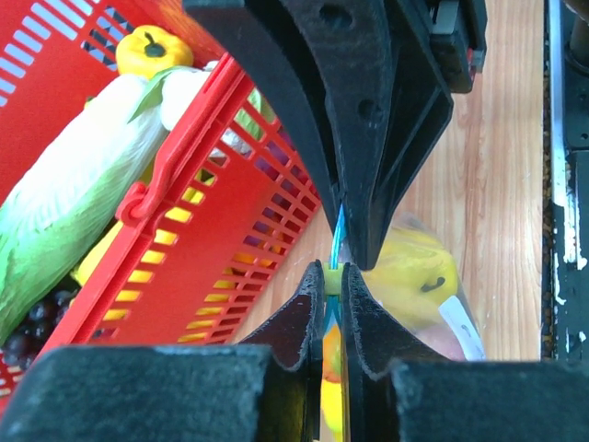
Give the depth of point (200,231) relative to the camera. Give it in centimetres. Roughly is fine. It's 30cm away.
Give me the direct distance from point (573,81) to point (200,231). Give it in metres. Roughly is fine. Around 0.37m, point to point.
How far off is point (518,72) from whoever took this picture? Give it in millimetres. I'd estimate 384mm.
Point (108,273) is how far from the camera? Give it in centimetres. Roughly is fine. Estimated at 24cm.
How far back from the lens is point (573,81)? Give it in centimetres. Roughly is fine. Roughly 35cm from the viewpoint.
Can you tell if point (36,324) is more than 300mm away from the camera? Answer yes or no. Yes
